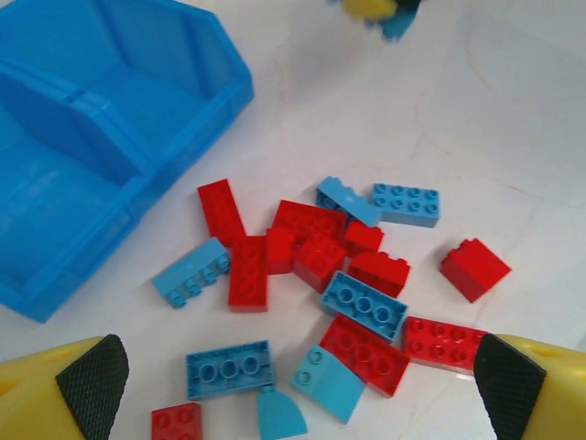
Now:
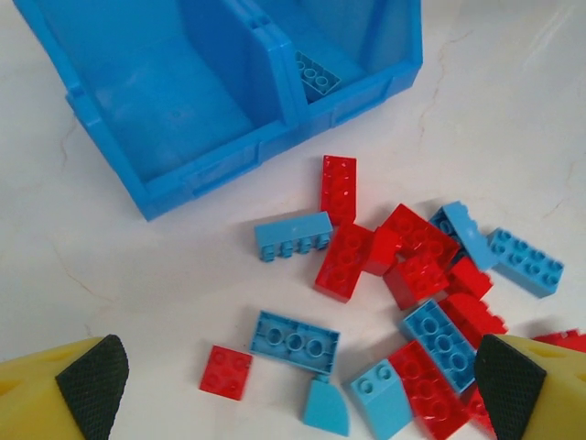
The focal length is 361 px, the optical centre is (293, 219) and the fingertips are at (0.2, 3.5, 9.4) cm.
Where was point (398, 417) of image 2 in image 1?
[350, 390]
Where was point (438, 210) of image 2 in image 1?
[316, 192]
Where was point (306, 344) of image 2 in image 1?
[240, 365]
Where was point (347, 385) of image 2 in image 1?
[291, 384]
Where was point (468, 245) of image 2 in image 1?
[351, 210]
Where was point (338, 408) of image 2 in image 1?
[290, 410]
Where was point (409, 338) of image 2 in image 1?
[334, 314]
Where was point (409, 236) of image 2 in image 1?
[300, 225]
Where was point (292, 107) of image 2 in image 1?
[143, 158]
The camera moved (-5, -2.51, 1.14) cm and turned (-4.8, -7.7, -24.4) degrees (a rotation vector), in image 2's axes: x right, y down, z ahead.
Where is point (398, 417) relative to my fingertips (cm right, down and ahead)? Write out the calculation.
Same point in image 1: (350, 390)
Lens distortion: small
Without the rotation = (350, 390) rotated by (4.8, 7.7, 24.4) degrees = (327, 375)
Disparity in x = 327 - 398 = -71 px
Pixels from centre = 327 - 293 = 34 px
Depth = (focal length * move right - pixels from centre * move ahead) / disparity = (361 * (-5) - 34 * 1.14) / (-71) = (-1805 - 38.76) / (-71) = -1843.76 / (-71) = 26.0 cm
Right of the camera = (x - centre x) * depth / focal length = (398 - 293) * 26.0 / 361 = 7.6 cm
Down from the camera = (y - centre y) * depth / focal length = (417 - 219) * 26.0 / 361 = 14.3 cm
Offset = (right, down, depth) - fingertips = (7.6, 14.3, 26.0) - (0.2, 3.5, 9.4) = (7.4, 10.8, 16.6) cm
If I closed now, would that point be between the fingertips? no
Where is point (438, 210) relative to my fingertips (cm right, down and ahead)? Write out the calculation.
Same point in image 1: (316, 192)
Lens distortion: small
Without the rotation = (316, 192) rotated by (4.8, 7.7, 24.4) degrees = (380, 184)
Disparity in x = 380 - 438 = -58 px
Pixels from centre = 380 - 293 = 87 px
Depth = (focal length * move right - pixels from centre * move ahead) / disparity = (361 * (-5) - 87 * 1.14) / (-58) = (-1805 - 99.18) / (-58) = -1904.18 / (-58) = 32.8 cm
Right of the camera = (x - centre x) * depth / focal length = (438 - 293) * 32.8 / 361 = 13.2 cm
Down from the camera = (y - centre y) * depth / focal length = (210 - 219) * 32.8 / 361 = -0.8 cm
Offset = (right, down, depth) - fingertips = (13.2, -0.8, 32.8) - (0.2, 3.5, 9.4) = (13.0, -4.3, 23.4) cm
If I closed now, would that point be between the fingertips? no
